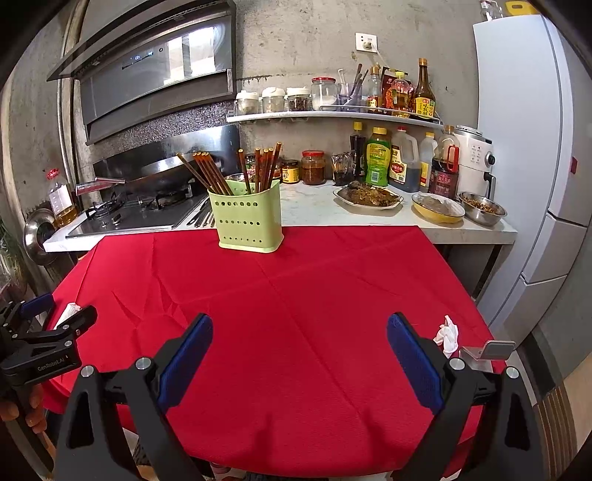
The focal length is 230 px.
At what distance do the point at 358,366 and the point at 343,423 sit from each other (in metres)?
0.080

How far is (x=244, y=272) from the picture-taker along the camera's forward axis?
1.386ft

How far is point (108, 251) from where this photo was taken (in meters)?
0.503

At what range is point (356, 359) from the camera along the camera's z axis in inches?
10.53

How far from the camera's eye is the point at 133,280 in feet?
1.316

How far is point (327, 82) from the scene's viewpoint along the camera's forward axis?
62.6cm

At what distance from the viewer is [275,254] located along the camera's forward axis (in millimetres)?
468

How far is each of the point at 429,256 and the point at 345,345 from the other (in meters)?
0.293

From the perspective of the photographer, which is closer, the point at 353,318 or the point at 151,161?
the point at 353,318

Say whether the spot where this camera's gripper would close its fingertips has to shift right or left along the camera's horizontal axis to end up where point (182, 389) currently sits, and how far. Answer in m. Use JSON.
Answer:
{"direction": "left", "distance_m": 0.048}

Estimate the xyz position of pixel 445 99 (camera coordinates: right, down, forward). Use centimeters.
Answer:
(64.0, -66.9, 67.1)

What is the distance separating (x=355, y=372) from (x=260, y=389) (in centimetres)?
11.9

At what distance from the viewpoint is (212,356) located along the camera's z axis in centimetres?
27.2

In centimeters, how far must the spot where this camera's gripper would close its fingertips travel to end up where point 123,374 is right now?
9.9

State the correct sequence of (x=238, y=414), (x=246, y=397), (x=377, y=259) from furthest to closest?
(x=377, y=259) → (x=246, y=397) → (x=238, y=414)

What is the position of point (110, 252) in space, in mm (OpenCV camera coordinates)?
(-545, 0, 493)

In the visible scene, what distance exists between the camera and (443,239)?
1.895 feet

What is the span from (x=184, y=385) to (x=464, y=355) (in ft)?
1.117

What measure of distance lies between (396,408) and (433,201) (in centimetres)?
62.7

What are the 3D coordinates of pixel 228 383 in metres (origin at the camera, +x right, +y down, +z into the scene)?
(-0.087, 0.162, 0.241)

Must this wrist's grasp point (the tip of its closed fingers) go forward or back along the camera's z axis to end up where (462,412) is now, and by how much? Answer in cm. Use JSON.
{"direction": "back", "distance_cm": 8.7}

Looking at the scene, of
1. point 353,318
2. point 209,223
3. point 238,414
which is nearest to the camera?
point 238,414

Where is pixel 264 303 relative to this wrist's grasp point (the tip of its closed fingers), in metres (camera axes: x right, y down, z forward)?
(-0.056, 0.045, 0.228)

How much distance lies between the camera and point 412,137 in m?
0.721

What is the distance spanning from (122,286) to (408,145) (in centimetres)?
101.3

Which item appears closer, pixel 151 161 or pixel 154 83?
pixel 154 83

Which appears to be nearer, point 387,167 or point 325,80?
point 325,80
